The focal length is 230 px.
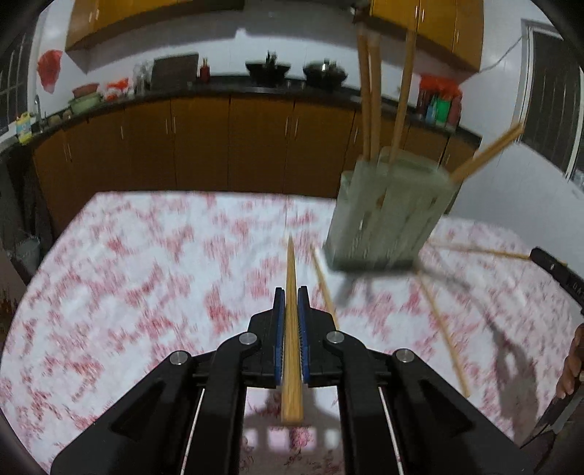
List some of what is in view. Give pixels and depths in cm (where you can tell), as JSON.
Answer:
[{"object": "floral tablecloth", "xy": [146, 292], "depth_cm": 21.0}, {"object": "wooden chopstick", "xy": [291, 261]}, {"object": "grey-green perforated utensil holder", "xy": [387, 216], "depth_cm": 22.7}]

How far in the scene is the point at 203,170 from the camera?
4.521 ft

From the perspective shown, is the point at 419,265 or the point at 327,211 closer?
the point at 419,265

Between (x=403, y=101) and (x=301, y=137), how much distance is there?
125.5 centimetres

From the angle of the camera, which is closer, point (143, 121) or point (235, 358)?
point (235, 358)

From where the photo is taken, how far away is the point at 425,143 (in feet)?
4.357

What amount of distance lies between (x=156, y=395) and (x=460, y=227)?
597mm

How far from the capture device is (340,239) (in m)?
0.254

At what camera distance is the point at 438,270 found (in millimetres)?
306

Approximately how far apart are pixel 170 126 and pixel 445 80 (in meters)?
2.313

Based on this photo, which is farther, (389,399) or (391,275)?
(391,275)

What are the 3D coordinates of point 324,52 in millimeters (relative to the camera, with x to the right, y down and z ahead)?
(263, -1478, 1340)

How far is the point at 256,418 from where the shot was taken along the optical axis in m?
0.137

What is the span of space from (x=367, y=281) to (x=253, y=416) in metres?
0.205

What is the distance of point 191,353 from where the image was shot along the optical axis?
172mm

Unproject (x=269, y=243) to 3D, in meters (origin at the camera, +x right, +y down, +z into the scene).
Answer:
(-0.029, 0.009, 0.304)

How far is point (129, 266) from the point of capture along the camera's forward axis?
0.761 feet

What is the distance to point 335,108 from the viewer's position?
1.186m
